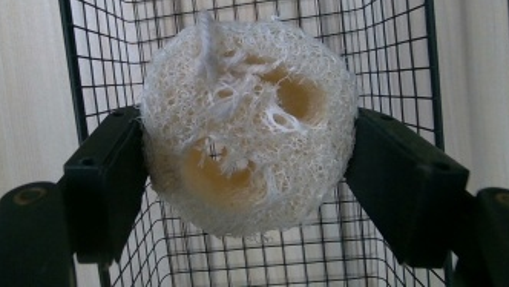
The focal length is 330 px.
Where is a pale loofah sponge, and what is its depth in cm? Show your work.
Position in the image: (249, 102)
Endpoints: (141, 115), (353, 141)
Size in pixels = sqrt((353 - 141)**2 + (141 - 115)**2) = 214 px
Physical size ~ 5.1 cm
Depth = focal length * physical size / size in pixels = 330 * 5.1 / 214 = 7.9 cm
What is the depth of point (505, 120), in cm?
19.9
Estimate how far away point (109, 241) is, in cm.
7.0
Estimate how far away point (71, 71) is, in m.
0.138
